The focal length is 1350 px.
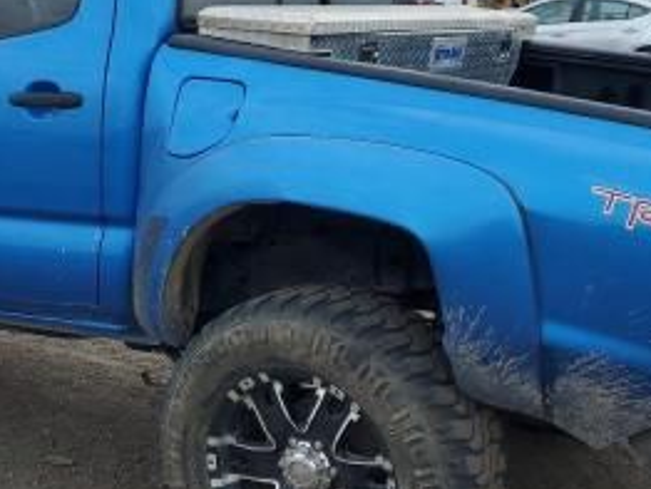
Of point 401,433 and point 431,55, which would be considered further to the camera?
point 431,55

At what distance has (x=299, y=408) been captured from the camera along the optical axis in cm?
349

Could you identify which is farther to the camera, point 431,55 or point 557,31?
point 557,31

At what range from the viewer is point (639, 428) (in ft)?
10.2

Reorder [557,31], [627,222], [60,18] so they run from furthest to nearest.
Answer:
[557,31], [60,18], [627,222]

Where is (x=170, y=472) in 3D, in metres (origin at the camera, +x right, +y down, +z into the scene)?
(-0.42, 0.61, 3.59)

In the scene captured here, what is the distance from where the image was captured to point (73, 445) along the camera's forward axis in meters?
4.77

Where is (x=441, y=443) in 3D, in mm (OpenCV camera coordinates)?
(270, 470, 3236)

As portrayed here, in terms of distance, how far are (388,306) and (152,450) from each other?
165 centimetres

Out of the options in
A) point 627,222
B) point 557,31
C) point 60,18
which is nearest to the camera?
point 627,222

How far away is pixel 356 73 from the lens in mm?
3303

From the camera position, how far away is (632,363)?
3.04 meters

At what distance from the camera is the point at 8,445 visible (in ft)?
15.6

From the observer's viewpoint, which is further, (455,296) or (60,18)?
(60,18)

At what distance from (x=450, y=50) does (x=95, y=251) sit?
4.49 feet

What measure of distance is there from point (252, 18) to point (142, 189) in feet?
1.77

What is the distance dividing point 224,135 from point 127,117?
0.32m

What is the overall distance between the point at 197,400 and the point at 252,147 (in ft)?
2.23

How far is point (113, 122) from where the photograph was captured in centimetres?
361

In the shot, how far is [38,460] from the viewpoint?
462 cm

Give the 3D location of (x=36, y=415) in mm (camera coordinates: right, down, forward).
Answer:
(-1096, 650, 5037)

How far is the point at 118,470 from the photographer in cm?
455

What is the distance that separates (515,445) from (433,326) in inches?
57.0
